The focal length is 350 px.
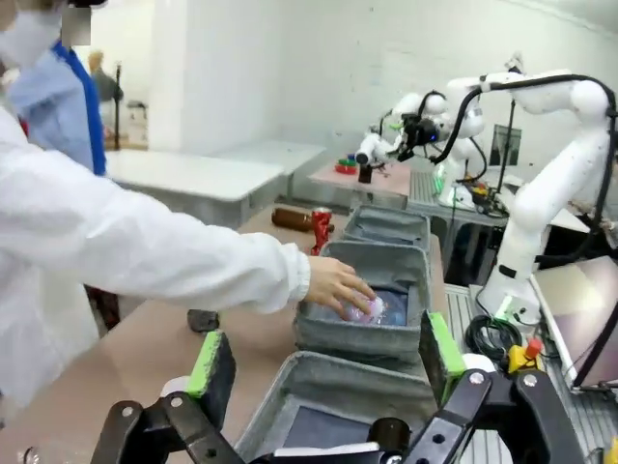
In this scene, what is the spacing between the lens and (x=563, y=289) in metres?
0.916

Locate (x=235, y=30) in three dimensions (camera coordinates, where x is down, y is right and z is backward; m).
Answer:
(-1.510, -0.547, -2.205)

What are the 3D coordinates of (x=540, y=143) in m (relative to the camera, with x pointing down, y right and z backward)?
(-0.922, 2.249, -2.822)

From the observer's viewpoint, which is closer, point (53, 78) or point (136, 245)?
point (136, 245)

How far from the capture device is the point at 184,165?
169.6 centimetres

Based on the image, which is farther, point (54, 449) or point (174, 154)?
point (174, 154)

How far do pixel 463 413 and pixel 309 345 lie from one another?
1.600ft

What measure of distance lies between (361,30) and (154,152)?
7.460 ft

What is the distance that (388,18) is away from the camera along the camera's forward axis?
2812 millimetres

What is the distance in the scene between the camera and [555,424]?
0.065 m

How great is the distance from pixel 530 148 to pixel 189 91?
303.7 centimetres

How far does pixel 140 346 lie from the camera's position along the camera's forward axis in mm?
528

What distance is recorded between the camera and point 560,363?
0.712 meters

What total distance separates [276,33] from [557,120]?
9.405ft

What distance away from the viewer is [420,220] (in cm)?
103.2

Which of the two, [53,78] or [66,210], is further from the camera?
[53,78]

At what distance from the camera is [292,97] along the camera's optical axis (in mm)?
3373

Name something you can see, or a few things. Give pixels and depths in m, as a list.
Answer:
- Bottle basket (291, 396): 0.470 m
